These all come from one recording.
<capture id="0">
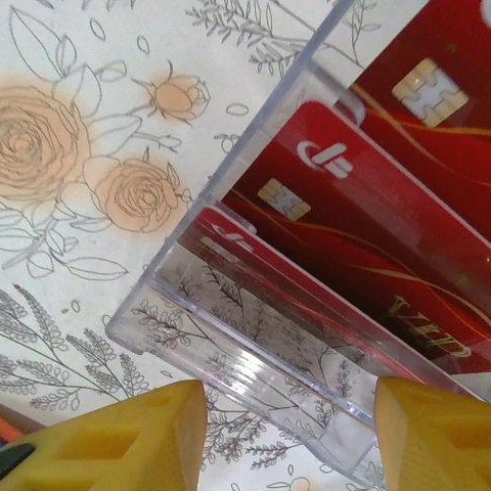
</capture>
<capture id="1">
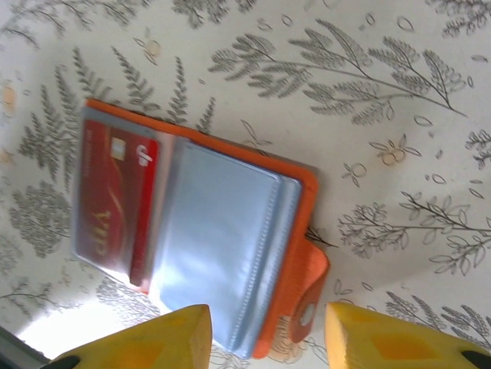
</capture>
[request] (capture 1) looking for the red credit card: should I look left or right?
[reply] left
